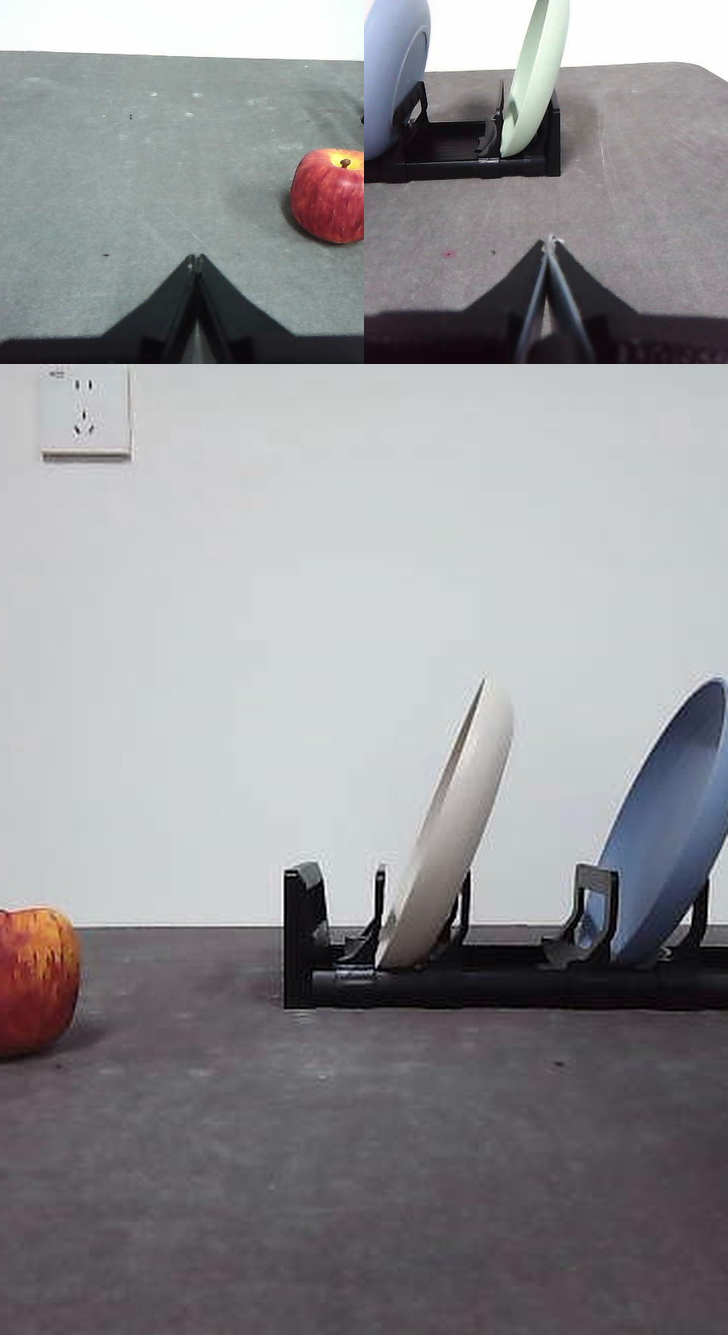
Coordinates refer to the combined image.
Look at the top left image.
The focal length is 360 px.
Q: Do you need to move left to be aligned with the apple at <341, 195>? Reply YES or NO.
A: NO
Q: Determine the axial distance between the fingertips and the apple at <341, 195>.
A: 12.9 centimetres
